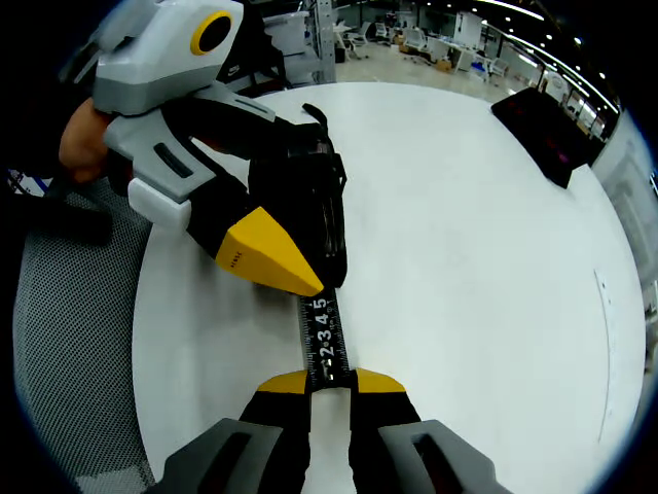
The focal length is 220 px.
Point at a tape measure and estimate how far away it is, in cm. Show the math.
Pixel: (323, 340)
Opposite edges: (302, 344), (343, 336)
Apparent size = √((343 - 302)² + (344 - 336)²) = 42 px
True size ≈ 2.3 cm
Distance = focal length · true size / apparent size = 220 · 2.3 / 42 = 12.0 cm
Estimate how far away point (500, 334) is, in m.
0.13
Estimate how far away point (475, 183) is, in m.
0.19
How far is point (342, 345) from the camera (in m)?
0.11
